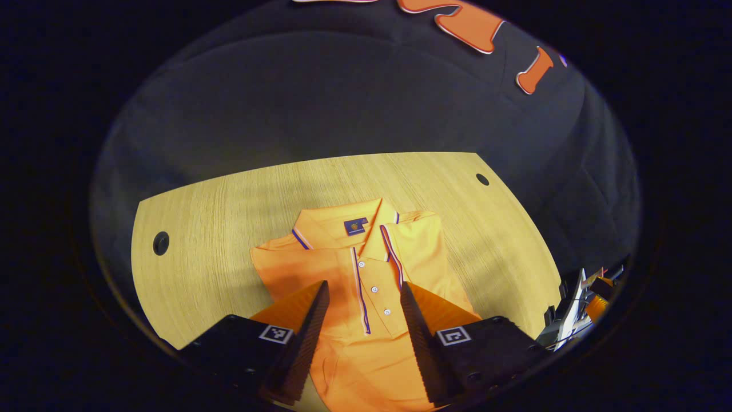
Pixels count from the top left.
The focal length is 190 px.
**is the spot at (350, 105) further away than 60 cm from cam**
No

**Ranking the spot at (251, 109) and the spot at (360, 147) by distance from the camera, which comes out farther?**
The spot at (360, 147)

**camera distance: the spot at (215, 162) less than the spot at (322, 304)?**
No

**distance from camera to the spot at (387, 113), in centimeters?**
33.2 cm

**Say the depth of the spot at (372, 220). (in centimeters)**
29.6 cm

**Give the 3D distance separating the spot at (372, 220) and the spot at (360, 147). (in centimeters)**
21.9 cm

